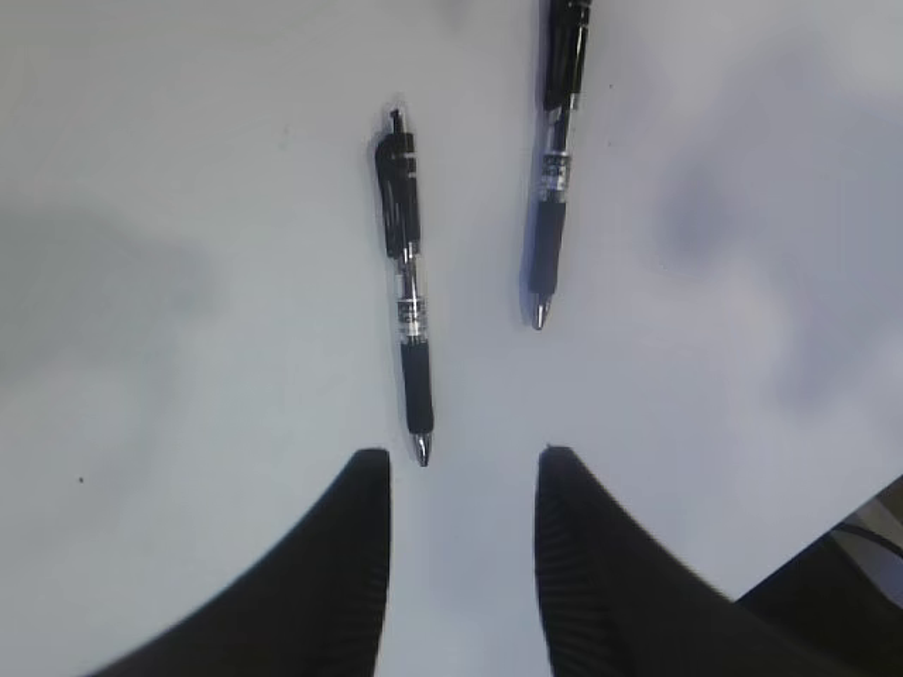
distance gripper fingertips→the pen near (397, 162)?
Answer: Approx. 7.1 in
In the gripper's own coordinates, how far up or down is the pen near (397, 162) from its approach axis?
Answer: 1.2 in up
